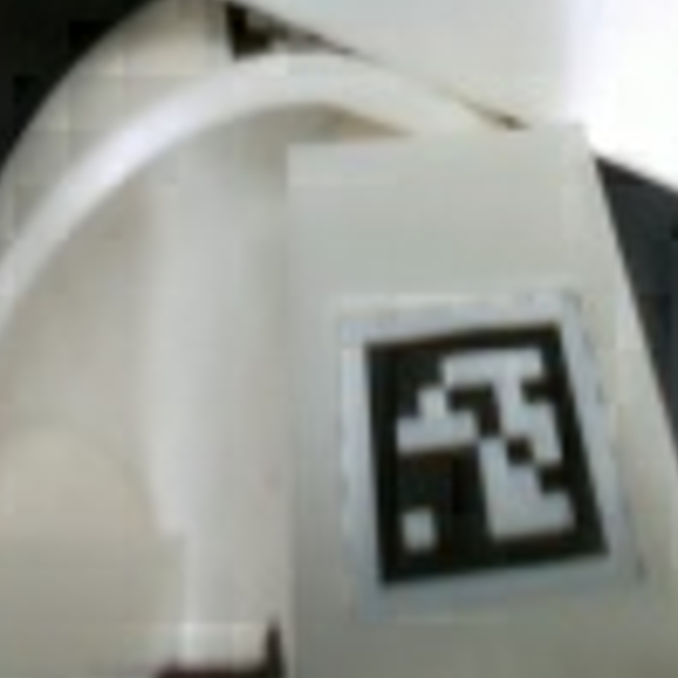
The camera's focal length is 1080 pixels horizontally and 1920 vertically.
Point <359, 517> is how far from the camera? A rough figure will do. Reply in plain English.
The range from the camera to point <359, 517> is 3 inches.
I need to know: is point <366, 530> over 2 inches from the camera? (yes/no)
Yes.
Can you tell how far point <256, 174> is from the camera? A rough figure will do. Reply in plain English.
Point <256, 174> is at a depth of 6 inches.
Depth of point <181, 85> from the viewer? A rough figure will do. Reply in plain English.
The distance from the camera to point <181, 85> comes out to 4 inches.
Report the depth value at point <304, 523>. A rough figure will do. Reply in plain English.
Point <304, 523> sits 3 inches from the camera.
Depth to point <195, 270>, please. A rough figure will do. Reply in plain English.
Measured from the camera, point <195, 270> is 6 inches away.
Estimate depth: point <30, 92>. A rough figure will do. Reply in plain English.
Along the camera's viewing axis, point <30, 92> is 6 inches out.
